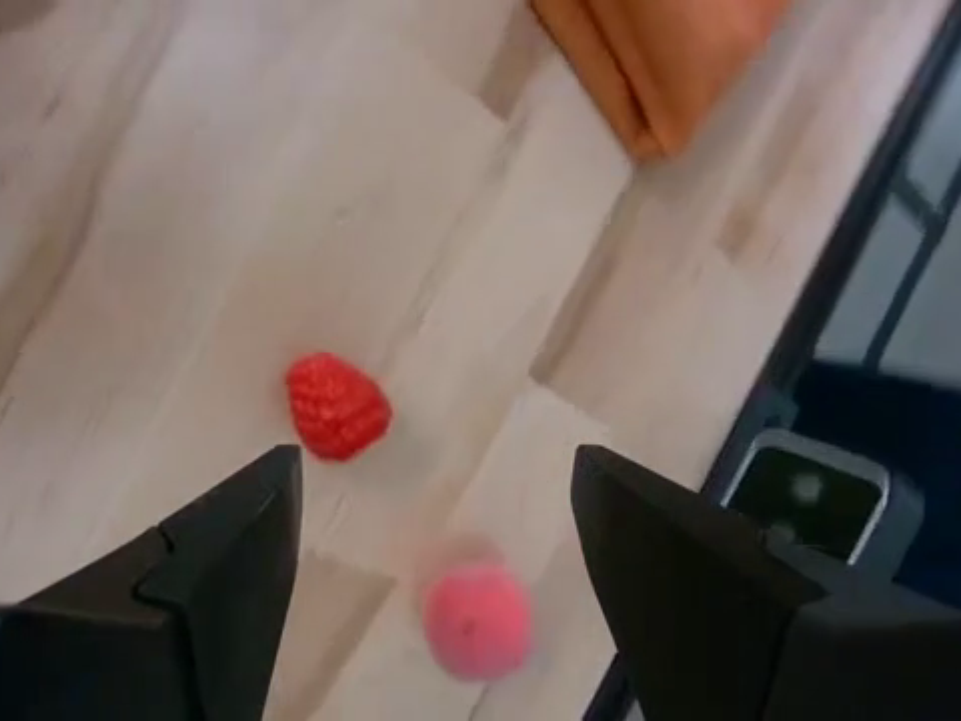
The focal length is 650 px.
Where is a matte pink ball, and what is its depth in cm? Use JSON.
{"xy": [477, 617], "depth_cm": 18.0}
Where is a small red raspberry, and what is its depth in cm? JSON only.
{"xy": [339, 403], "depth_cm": 15.5}
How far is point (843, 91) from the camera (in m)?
0.226
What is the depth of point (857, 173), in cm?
23.8
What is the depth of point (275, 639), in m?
0.091
